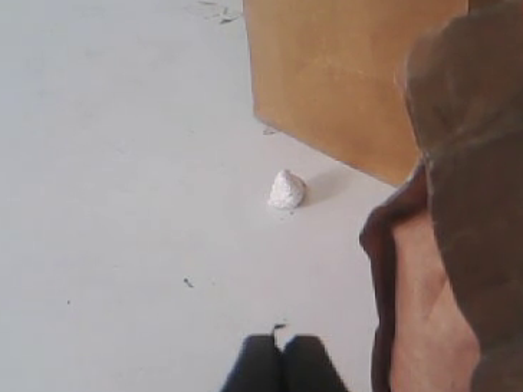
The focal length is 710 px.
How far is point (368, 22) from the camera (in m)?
0.30
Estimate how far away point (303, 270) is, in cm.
32.3
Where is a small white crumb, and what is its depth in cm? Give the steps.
Position in the image: (289, 190)
Edges: (282, 209), (294, 174)
Size in the image = sqrt((294 - 282)^2 + (209 - 174)^2) = 37 px
Physical size ≈ 1.9 cm
Distance = focal length * physical size / size in the image = 710 * 1.9 / 37 = 36.5 cm
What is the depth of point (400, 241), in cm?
17.1
